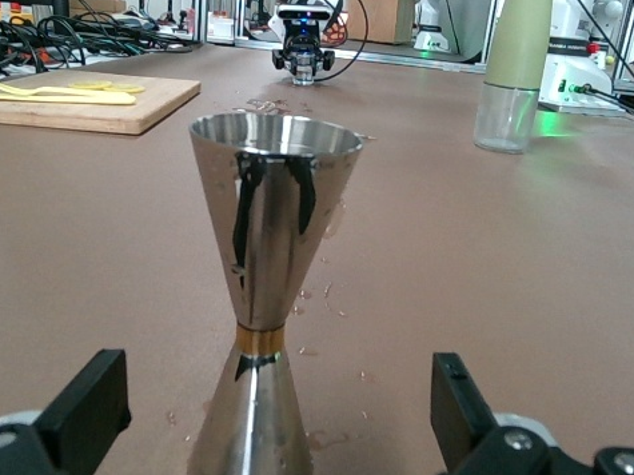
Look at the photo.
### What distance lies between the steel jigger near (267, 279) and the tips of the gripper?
0.038 m

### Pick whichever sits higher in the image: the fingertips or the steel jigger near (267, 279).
the steel jigger near (267, 279)

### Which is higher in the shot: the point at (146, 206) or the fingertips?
the point at (146, 206)

